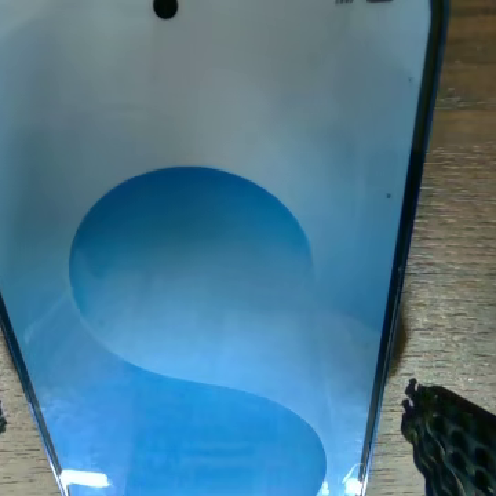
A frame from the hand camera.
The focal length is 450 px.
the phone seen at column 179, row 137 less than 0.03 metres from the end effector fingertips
no
